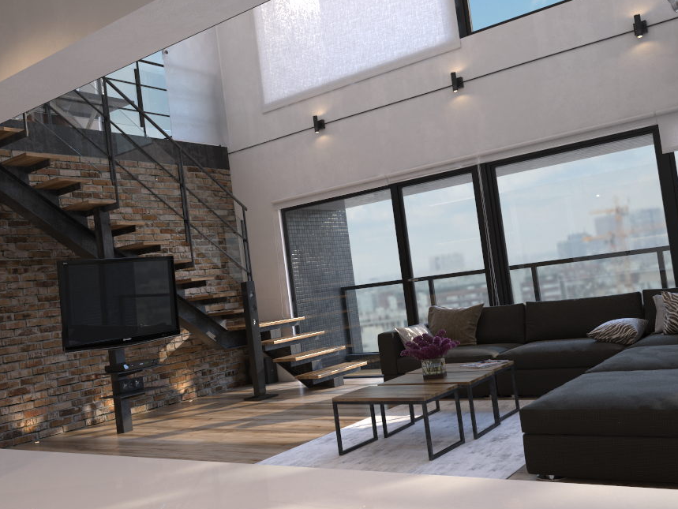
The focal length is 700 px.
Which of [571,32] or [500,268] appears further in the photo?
[500,268]

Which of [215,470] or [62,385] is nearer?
[215,470]

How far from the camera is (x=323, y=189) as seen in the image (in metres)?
7.87

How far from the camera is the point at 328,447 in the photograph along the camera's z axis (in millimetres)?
4516

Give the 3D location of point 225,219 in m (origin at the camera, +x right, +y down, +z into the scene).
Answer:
(-1.17, -0.36, 7.20)

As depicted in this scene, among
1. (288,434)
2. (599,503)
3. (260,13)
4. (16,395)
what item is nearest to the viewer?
(599,503)

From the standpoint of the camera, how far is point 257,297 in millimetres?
8551

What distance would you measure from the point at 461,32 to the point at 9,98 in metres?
4.59

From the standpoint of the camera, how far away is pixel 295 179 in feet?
26.7

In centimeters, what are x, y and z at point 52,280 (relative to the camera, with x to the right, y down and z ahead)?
(-271, 25, 659)

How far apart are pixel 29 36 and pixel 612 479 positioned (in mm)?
3363

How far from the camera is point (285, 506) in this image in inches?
39.7

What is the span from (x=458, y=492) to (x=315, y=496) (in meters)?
0.21

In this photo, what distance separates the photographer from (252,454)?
4.59 m

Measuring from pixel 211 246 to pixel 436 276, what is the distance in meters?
2.31

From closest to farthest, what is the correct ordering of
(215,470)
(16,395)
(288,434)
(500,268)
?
(215,470) → (288,434) → (16,395) → (500,268)

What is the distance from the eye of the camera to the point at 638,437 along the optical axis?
301cm

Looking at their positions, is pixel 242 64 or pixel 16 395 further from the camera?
pixel 242 64

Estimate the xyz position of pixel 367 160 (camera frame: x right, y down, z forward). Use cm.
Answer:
(31, -102, 757)

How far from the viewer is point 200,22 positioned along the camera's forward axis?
3.01 meters

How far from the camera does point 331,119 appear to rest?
7.82m

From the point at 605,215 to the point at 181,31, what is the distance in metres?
4.44

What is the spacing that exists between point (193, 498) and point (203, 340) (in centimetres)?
654
